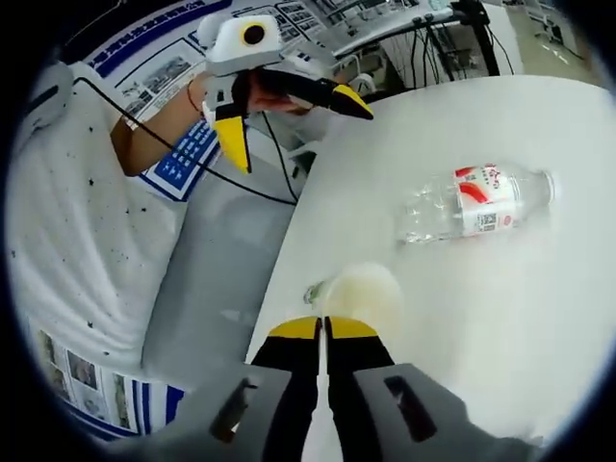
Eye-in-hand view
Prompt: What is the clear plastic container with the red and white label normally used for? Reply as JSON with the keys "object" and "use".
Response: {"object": "plastic bottle", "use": "holding drinks"}

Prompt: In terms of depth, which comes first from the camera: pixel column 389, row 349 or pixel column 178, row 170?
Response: pixel column 389, row 349

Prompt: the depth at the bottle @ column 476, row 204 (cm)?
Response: 12.0 cm

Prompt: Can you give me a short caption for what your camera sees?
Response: Yellow-tipped grippers at a white table

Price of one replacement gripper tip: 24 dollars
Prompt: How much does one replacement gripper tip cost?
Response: One replacement gripper tip costs 24 dollars.

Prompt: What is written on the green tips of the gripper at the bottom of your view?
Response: The tips are yellow, not green.

